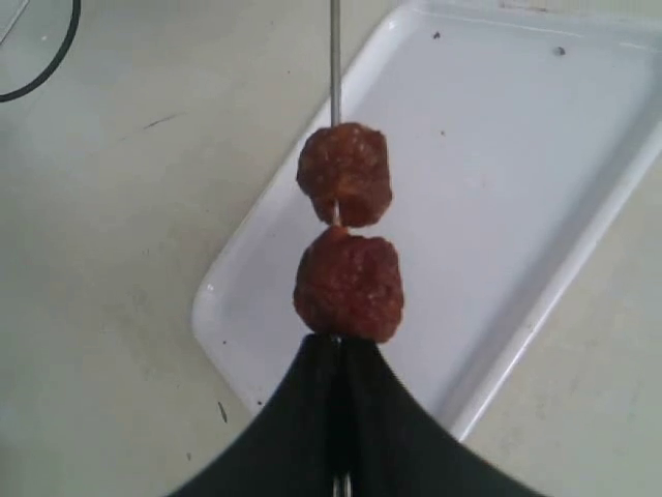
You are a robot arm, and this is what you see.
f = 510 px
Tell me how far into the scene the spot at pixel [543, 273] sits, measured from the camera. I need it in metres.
around 0.216 metres
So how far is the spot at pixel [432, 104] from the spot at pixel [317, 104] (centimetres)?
around 9.5 centimetres
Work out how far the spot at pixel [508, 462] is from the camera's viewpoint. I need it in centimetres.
around 19.8 centimetres
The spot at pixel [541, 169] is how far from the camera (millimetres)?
around 238 millimetres
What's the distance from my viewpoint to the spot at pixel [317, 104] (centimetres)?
around 35.6 centimetres
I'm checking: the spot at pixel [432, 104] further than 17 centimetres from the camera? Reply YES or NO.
YES
